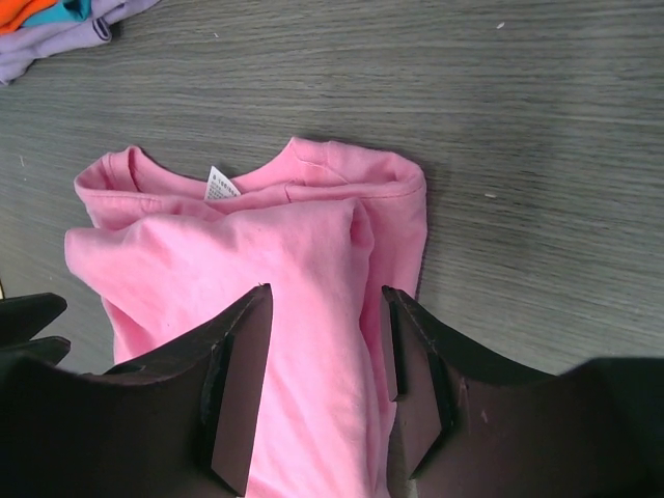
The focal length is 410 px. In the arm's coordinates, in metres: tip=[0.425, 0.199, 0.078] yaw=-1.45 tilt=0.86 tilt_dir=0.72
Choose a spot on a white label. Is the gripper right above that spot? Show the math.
White label: pixel (220, 187)
Where the gripper would land: (357, 283)
Error right in the image ≈ -0.111 m
Error up in the image ≈ 0.035 m
Image right, in the arm's axes = (cos(yaw), sin(yaw)) = (cos(-1.45), sin(-1.45)) = (0.121, -0.993)
Image up, in the arm's axes = (-sin(yaw), cos(yaw)) = (0.993, 0.121)
Move = error right × image right + error up × image up = -0.111 × (0.121, -0.993) + 0.035 × (0.993, 0.121) = (0.021, 0.114) m
New position = tip + move = (0.425, 0.199) + (0.021, 0.114) = (0.446, 0.313) m
Length of the move = √(0.021² + 0.114²) = 0.116 m
Lined up (within 0.02 m)? 0.116 ≥ 0.02, so no
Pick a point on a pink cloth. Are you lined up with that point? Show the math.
Pink cloth: pixel (326, 223)
Where the gripper would land: (357, 283)
Error right in the image ≈ -0.014 m
Error up in the image ≈ 0.024 m
Image right, in the arm's axes = (cos(yaw), sin(yaw)) = (cos(-1.45), sin(-1.45)) = (0.121, -0.993)
Image up, in the arm's axes = (-sin(yaw), cos(yaw)) = (0.993, 0.121)
Move = error right × image right + error up × image up = -0.014 × (0.121, -0.993) + 0.024 × (0.993, 0.121) = (0.022, 0.017) m
New position = tip + move = (0.425, 0.199) + (0.022, 0.017) = (0.447, 0.216) m
Length of the move = √(0.022² + 0.017²) = 0.028 m
Lined up (within 0.02 m)? 0.028 ≥ 0.02, so no
